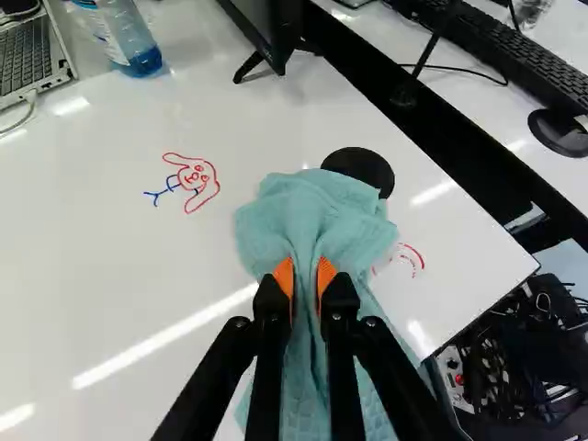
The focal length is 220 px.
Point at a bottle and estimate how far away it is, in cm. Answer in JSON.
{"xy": [129, 36], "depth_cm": 30.0}
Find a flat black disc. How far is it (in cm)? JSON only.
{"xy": [363, 166], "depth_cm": 26.9}
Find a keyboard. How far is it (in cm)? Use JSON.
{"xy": [495, 54], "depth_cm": 32.5}
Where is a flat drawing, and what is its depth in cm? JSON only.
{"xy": [196, 175], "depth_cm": 26.7}
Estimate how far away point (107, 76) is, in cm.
35.1
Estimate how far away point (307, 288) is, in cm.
16.4
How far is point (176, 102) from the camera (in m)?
0.322
